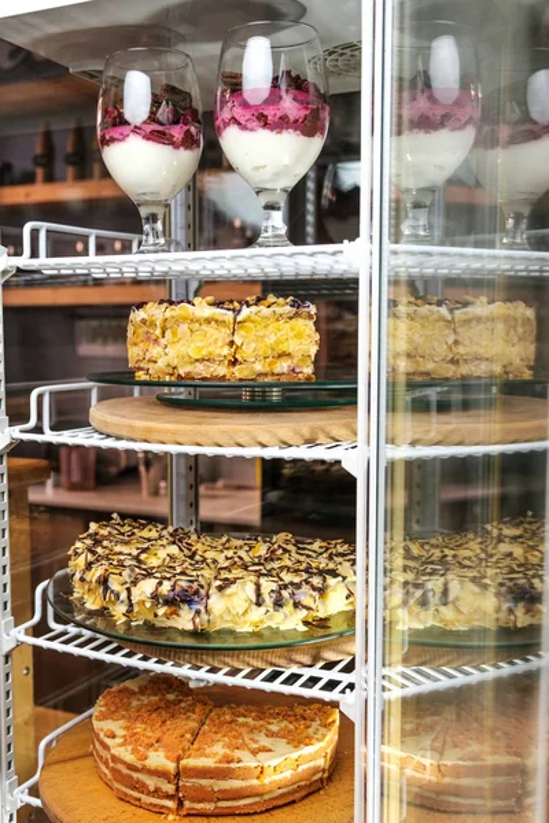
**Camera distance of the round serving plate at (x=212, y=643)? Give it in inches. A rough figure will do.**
45

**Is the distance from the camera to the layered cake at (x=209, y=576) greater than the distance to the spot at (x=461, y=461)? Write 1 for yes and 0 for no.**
1

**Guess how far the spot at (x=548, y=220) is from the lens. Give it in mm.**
885

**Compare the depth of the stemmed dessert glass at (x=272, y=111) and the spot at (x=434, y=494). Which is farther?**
stemmed dessert glass at (x=272, y=111)

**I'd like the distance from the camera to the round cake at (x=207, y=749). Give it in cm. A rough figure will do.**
122

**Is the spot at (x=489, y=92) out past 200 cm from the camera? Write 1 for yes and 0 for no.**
0

